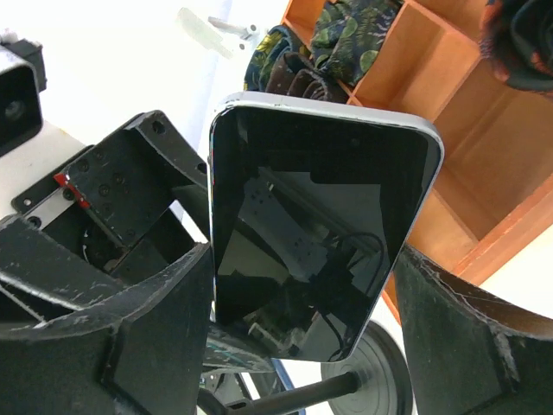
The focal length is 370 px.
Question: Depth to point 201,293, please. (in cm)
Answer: The camera is 12.5 cm from point 201,293.

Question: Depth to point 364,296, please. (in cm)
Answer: The camera is 14.4 cm from point 364,296.

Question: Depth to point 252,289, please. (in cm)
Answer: The camera is 14.6 cm from point 252,289.

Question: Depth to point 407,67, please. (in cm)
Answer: The camera is 30.9 cm from point 407,67.

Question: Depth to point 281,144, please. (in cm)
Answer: The camera is 10.8 cm from point 281,144.

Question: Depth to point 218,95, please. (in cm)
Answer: The camera is 70.1 cm from point 218,95.

